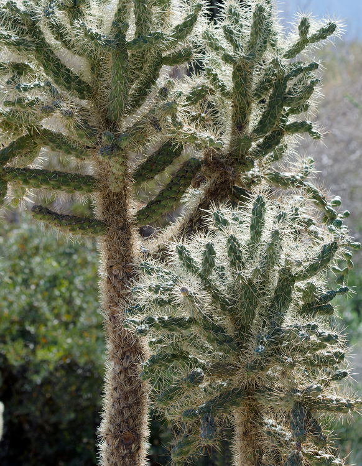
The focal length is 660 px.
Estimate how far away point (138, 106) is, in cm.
137.7
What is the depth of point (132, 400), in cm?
140.8
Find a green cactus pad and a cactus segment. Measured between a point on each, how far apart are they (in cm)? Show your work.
Green cactus pad: at (51, 180), depth ≈ 137.3 cm
Cactus segment: at (119, 76), depth ≈ 129.5 cm
Gap in the image plane ≈ 24.8 cm
Depth gap = 137.3 − 129.5 = 7.8 cm
Straight-line distance = √(gap in the image plane² + depth gap²) = √(24.8² + 7.8²) = 26.0 cm
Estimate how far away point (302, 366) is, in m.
1.230
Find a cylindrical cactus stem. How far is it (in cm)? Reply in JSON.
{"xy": [69, 222], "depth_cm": 140.2}
